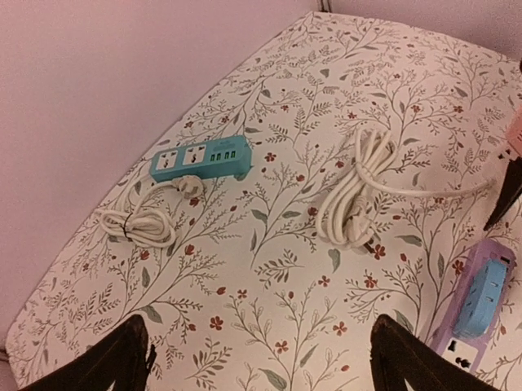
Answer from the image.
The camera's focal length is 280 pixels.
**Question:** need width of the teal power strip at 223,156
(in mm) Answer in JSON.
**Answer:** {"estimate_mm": 55}

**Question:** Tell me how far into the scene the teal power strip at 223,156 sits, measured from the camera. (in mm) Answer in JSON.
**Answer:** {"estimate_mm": 383}

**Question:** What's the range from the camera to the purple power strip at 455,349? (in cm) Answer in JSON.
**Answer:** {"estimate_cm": 17.8}

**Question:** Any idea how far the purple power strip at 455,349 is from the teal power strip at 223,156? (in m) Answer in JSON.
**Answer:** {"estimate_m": 0.359}

